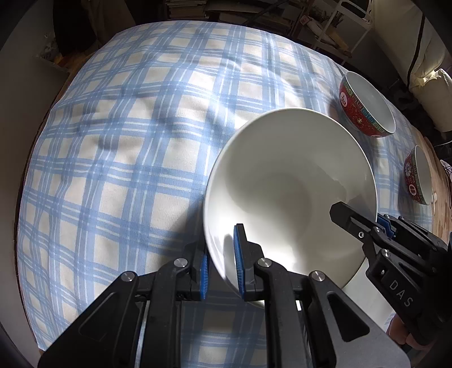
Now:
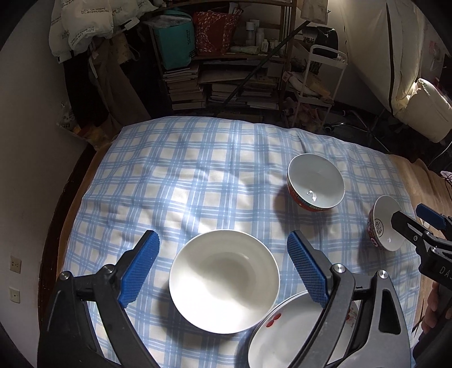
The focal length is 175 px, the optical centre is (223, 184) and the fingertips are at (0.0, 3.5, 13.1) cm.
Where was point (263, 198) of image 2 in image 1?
[317, 103]
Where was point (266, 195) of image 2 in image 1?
[319, 101]
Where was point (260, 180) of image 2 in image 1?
[309, 84]
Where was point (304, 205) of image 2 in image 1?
[365, 122]
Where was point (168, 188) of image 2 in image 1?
[184, 70]
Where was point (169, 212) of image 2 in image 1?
[186, 96]
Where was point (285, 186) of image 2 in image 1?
[334, 100]
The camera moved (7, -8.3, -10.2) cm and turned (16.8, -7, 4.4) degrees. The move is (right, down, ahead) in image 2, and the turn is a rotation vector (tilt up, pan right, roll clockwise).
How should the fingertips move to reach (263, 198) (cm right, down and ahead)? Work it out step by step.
In image 1: (317, 103)
Lens distortion: too large to triangulate
Depth by eye ≈ 29.7 cm
Right of the camera ≈ 7.0 cm
Down from the camera ≈ 2.4 cm
Offset = (right, down, depth) - fingertips = (7.0, 2.4, 29.7) - (0.0, 3.5, 13.1) = (7.0, -1.1, 16.6) cm
Would the fingertips close on that exact spot? no
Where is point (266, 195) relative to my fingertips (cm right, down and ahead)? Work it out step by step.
In image 1: (319, 101)
Lens distortion: too large to triangulate
Depth by eye ≈ 30.0 cm
Right of the camera = (x - centre x) · depth / focal length = (266 - 223) · 30.0 / 175 = 7.4 cm
Down from the camera = (y - centre y) · depth / focal length = (195 - 184) · 30.0 / 175 = 1.9 cm
Offset = (right, down, depth) - fingertips = (7.4, 1.9, 30.0) - (0.0, 3.5, 13.1) = (7.4, -1.6, 16.9) cm
Would the fingertips close on that exact spot? no
